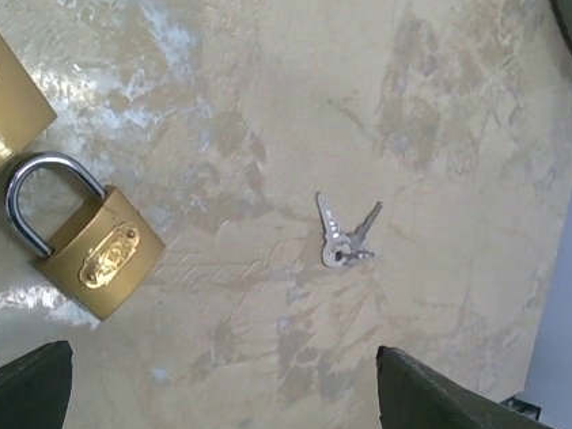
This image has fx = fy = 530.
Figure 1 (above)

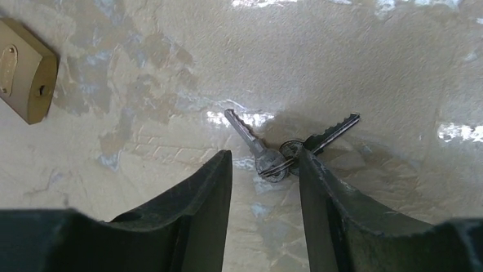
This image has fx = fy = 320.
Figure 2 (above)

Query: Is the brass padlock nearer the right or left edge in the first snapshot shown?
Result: left
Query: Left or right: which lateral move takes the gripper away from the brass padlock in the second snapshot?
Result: right
